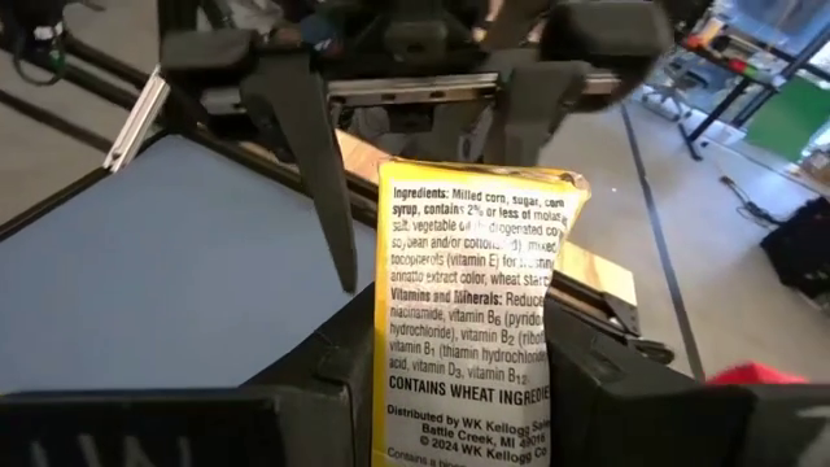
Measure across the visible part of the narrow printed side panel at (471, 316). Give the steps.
Physical size ≈ 3.2 cm
Edges: (375, 312), (544, 320)
Apparent size = √((544 − 375)² + (320 − 312)²) = 169 px
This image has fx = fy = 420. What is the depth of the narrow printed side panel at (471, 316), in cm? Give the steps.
Depth = focal length × physical size ÷ apparent size = 420 × 3.2 ÷ 169 = 8.0 cm
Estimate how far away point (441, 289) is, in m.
0.081
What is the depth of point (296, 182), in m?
0.608
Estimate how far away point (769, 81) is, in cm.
373.6
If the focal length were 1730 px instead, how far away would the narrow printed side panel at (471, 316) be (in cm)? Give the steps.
Depth = focal length × physical size ÷ apparent size = 1730 × 3.2 ÷ 169 = 32.8 cm
